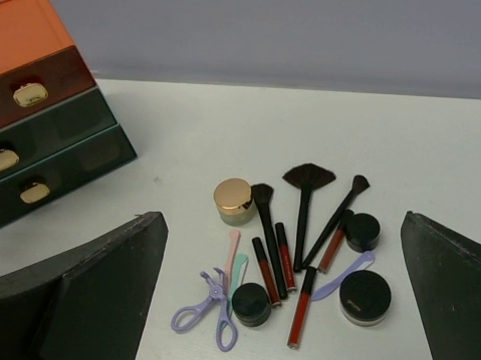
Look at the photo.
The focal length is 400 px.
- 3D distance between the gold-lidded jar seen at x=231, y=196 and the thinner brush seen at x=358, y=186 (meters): 0.194
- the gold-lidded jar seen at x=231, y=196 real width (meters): 0.051
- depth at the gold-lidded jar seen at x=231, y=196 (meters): 0.569
